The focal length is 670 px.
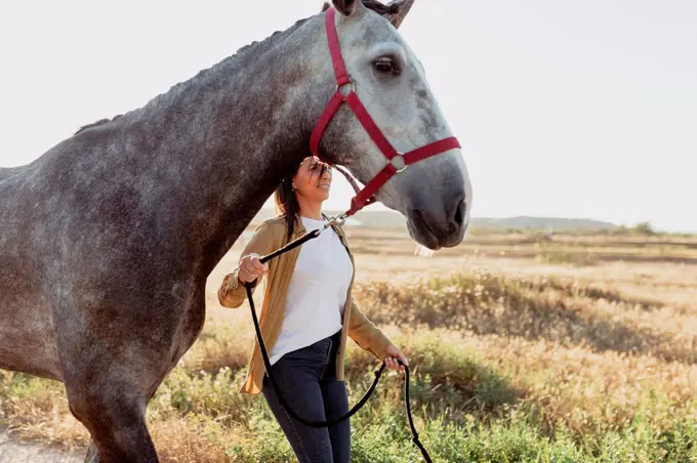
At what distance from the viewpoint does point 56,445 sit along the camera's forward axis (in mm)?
5324

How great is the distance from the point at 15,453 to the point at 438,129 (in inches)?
180

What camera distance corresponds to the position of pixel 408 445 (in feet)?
15.1

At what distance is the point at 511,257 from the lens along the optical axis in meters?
27.9

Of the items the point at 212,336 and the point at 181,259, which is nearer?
the point at 181,259

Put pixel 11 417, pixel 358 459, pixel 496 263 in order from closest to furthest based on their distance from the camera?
pixel 358 459, pixel 11 417, pixel 496 263

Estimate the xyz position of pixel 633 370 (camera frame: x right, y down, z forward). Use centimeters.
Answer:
(324, 158, 755)

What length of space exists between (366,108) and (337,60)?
0.22m

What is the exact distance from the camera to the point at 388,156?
230cm

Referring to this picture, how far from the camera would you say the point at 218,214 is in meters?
2.62

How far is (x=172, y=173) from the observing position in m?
2.61

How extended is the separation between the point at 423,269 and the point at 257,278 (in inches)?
468

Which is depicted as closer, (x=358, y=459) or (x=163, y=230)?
(x=163, y=230)

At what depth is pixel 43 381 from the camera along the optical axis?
666 centimetres

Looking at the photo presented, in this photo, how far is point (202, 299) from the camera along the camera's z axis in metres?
2.71

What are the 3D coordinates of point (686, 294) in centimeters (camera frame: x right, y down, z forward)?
(838, 156, 1652)

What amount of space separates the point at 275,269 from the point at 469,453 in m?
2.40

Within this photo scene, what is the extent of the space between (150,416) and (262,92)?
12.7 ft

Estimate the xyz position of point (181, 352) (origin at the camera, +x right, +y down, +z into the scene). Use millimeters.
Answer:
(-684, 499, 2732)

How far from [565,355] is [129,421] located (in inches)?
261

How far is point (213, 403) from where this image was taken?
19.2 ft

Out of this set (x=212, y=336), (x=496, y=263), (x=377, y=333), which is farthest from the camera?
(x=496, y=263)

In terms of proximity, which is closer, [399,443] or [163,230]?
[163,230]
